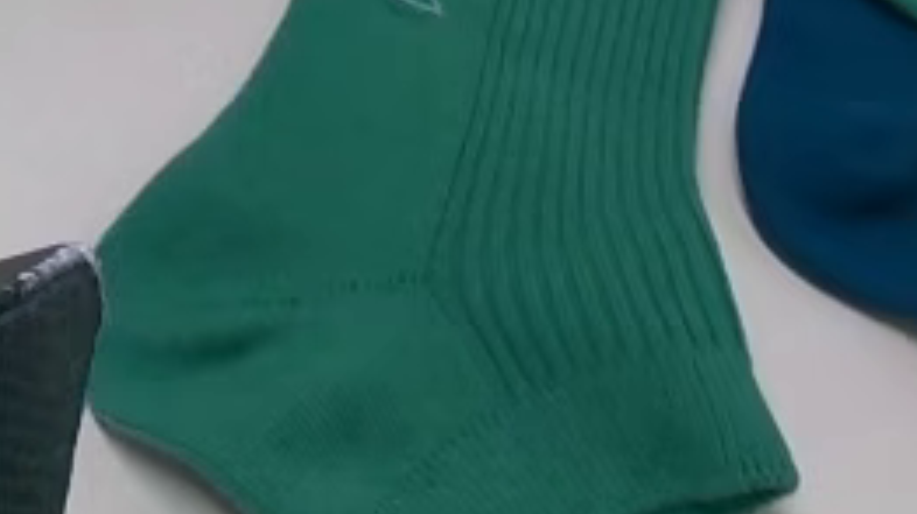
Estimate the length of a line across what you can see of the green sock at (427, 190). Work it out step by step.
Real span ≈ 9.5 cm
Endpoints: (130, 208), (696, 175)
Span in pixels = √((696 − 130)² + (208 − 175)²) = 567 px
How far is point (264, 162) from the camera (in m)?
0.220
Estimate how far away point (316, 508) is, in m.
0.181
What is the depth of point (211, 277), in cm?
20.3
